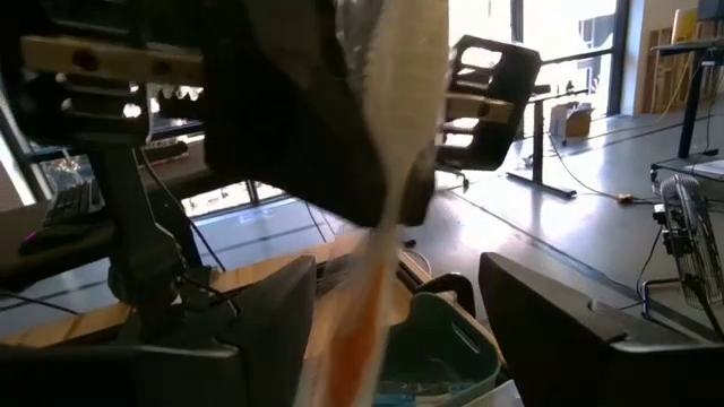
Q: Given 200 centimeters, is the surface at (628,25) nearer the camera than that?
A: nope
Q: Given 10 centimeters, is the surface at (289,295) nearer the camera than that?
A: yep
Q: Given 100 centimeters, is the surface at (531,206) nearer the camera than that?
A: nope
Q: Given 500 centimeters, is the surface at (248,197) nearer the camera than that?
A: yep
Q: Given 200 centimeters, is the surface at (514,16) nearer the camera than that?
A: nope
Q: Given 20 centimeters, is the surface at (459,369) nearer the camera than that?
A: nope
